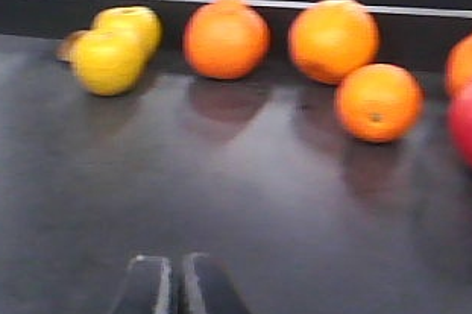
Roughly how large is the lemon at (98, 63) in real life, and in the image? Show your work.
Physical span ≈ 8.5 cm
Opposite edges: (72, 70), (143, 52)
Apparent span = √((143 − 72)² + (70 − 52)²) = 73 px
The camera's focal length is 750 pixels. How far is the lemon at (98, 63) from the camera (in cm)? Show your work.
Distance from the camera = focal length × physical span / apparent span = 750 × 8.5 / 73 = 87.3 cm
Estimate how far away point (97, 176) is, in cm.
71.1
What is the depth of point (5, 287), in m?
0.565
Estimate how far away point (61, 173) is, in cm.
72.2
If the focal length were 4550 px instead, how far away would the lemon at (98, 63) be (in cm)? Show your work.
Distance from the camera = focal length × physical span / apparent span = 4550 × 8.5 / 73 = 529.8 cm
